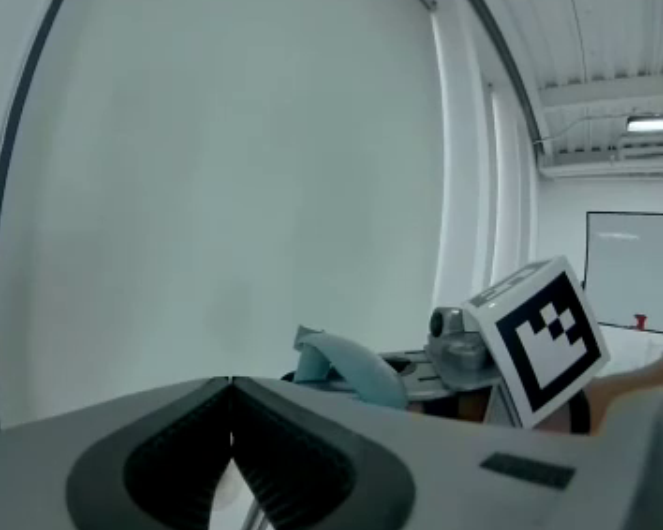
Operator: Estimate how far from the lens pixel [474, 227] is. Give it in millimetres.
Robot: Roughly 1307 mm.
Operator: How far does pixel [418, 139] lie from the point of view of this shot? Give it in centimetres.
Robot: 117.8 cm or so.
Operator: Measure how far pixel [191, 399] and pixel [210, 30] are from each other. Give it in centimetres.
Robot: Looks like 74.5 cm.
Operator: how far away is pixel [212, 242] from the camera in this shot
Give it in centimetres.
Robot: The camera is 56.6 cm from pixel [212, 242].
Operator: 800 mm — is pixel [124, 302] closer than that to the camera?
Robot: Yes
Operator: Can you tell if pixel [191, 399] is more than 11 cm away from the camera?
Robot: No
